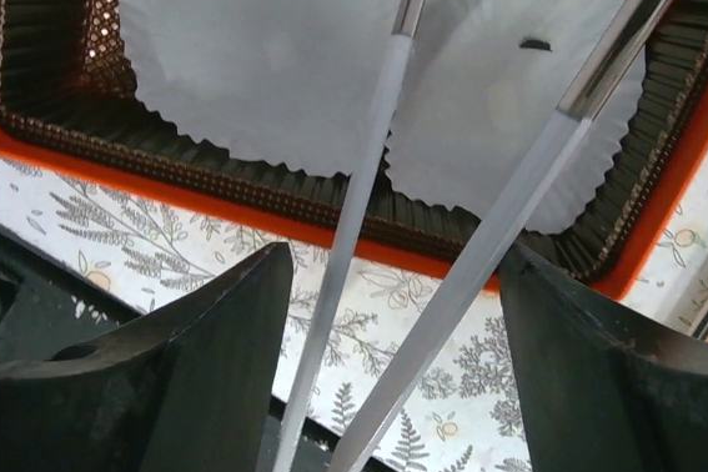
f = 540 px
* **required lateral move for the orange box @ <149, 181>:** Left.
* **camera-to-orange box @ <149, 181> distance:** 16cm.
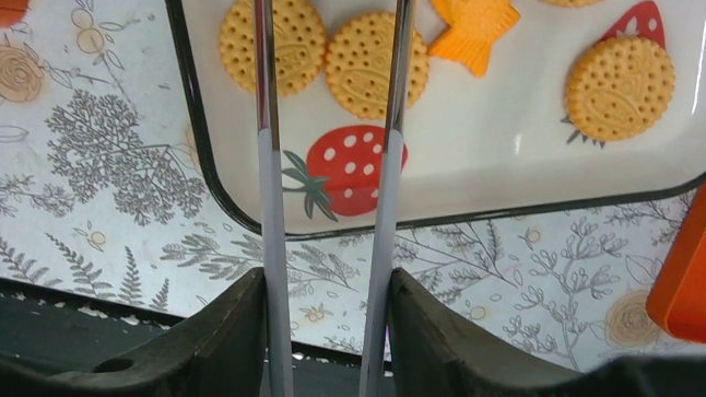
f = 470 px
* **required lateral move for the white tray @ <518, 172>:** Right.
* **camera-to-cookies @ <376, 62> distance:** 21cm.
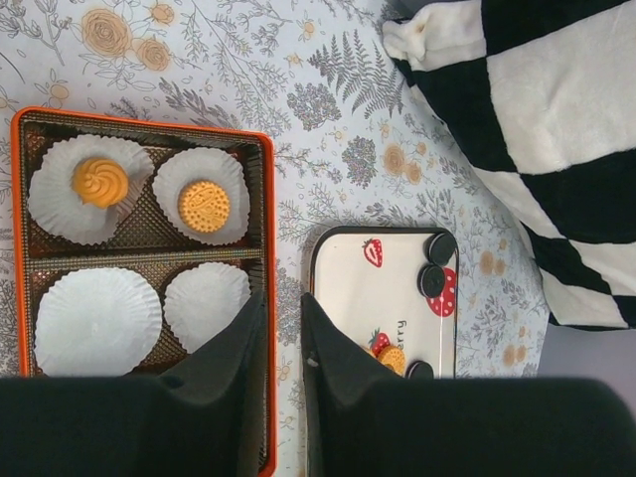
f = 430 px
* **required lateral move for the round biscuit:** Left.
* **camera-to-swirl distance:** 33cm.
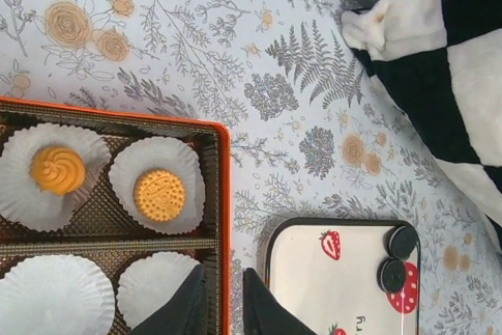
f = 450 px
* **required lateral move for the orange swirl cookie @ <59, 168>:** Left.
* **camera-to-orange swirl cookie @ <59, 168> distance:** 35cm.
